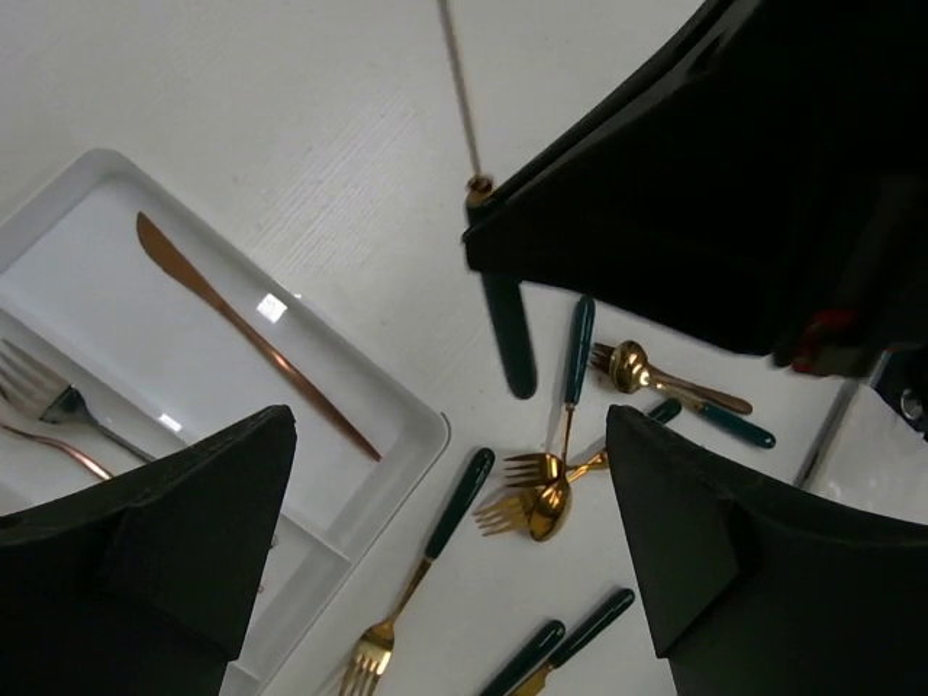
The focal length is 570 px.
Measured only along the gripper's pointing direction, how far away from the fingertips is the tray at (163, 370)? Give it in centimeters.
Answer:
~12.7 centimeters
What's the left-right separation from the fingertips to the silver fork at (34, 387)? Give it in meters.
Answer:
left 0.233 meters
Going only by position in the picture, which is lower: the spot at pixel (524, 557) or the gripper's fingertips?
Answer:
the spot at pixel (524, 557)
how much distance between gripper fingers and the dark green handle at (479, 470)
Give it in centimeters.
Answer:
~25.5 centimeters
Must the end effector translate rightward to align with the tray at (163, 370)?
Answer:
nope
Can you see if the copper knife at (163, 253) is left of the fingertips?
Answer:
yep
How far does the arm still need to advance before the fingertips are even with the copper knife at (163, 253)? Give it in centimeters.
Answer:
~18.4 centimeters
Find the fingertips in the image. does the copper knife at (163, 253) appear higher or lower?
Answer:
higher
